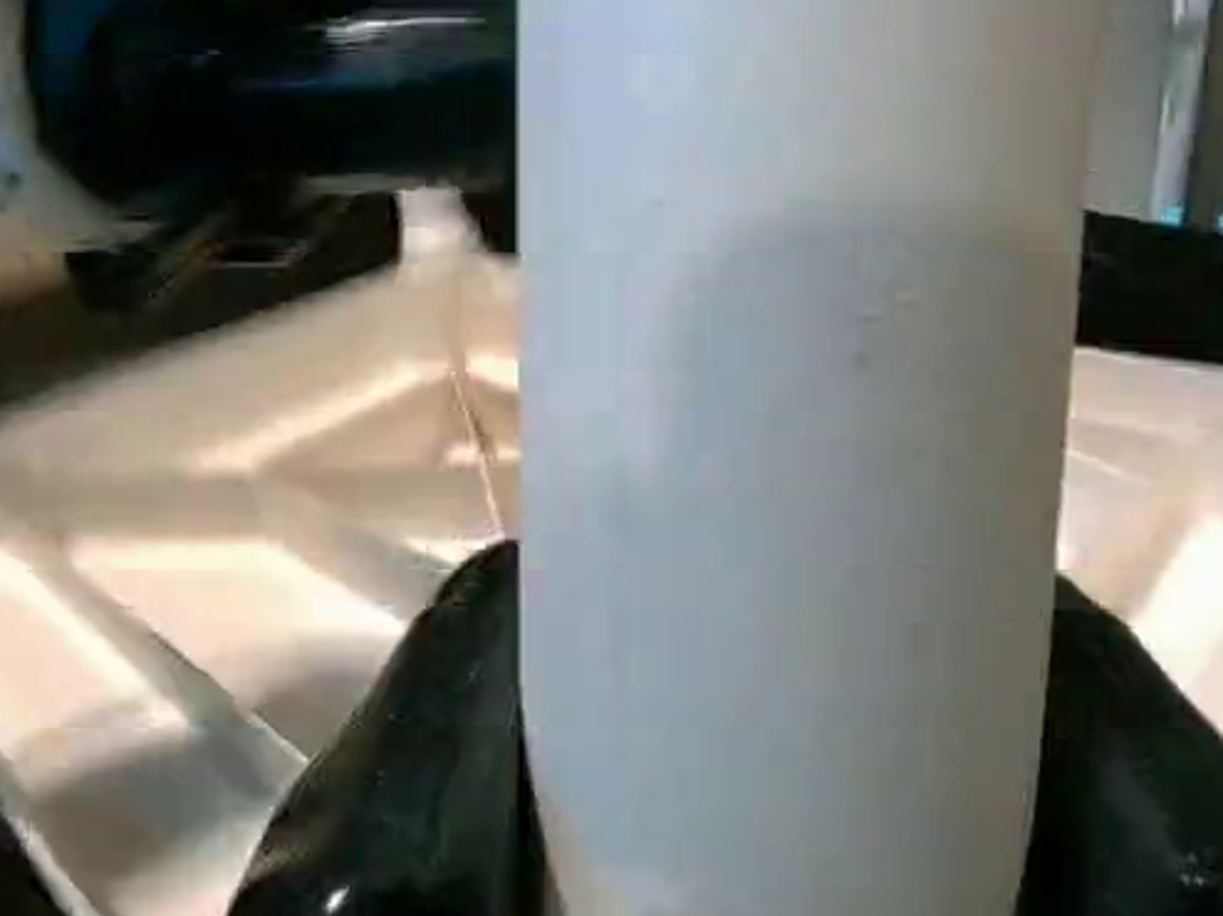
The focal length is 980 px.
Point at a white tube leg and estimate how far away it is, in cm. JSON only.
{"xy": [803, 107], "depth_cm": 5.9}
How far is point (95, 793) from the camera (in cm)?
29.8
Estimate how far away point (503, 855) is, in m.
0.069
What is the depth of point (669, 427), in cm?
6.5
